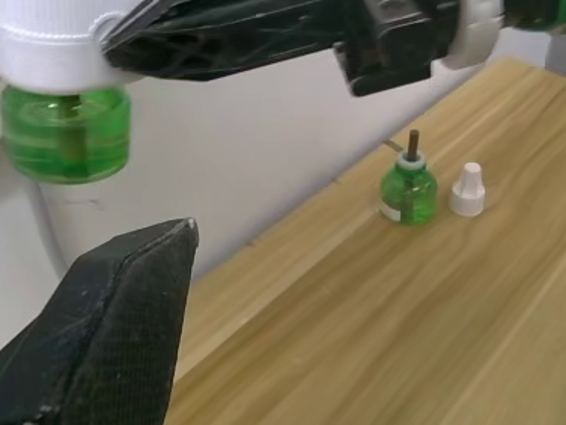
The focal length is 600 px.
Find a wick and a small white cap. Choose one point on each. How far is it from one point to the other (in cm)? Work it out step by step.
Wick: pixel (408, 192), depth ≈ 46.8 cm
Small white cap: pixel (470, 189), depth ≈ 48.4 cm
Difference across the image ≈ 5.2 cm
Depth difference = 48.4 − 46.8 = 1.6 cm
Total distance = √(difference across the image² + depth difference²) = √(5.2² + 1.6²) = 5.4 cm
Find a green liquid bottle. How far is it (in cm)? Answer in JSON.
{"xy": [65, 134], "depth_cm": 20.3}
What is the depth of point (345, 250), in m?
0.46
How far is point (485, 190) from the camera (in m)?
0.49
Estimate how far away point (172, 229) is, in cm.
9.2
